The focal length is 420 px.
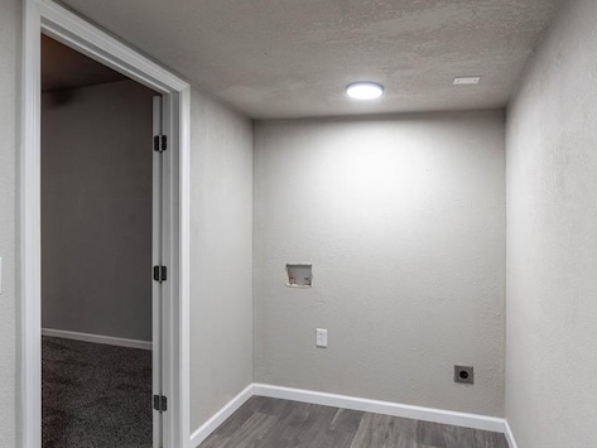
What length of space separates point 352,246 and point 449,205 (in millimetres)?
717

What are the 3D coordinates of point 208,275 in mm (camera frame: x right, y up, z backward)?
(-548, -317, -2602)

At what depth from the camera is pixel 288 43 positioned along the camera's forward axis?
1.84m

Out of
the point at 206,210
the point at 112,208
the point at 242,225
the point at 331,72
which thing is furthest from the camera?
the point at 112,208

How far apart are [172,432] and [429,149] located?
2340 millimetres

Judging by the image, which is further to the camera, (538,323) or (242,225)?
(242,225)

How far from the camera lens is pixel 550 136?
1610 mm

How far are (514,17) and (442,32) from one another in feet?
0.87

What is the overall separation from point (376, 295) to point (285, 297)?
68 centimetres

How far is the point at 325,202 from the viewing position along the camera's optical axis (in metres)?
3.04

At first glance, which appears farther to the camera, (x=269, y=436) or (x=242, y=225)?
(x=242, y=225)

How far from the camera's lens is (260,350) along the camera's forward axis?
3.21 m

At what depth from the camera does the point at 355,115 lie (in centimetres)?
297

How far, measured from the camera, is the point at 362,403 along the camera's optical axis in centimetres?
295

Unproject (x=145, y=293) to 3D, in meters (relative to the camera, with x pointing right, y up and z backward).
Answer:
(-1.47, -0.67, -4.10)

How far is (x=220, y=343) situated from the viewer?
275cm

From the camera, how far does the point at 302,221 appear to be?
3098mm

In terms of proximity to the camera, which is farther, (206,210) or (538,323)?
(206,210)

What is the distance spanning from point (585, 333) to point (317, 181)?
6.73 feet

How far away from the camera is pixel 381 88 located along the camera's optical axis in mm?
2389

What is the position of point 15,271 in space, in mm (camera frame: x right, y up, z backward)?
(-929, -158, -1417)

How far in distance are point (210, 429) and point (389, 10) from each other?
2470 millimetres

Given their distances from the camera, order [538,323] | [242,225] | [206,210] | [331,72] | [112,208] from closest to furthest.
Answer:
[538,323] → [331,72] → [206,210] → [242,225] → [112,208]
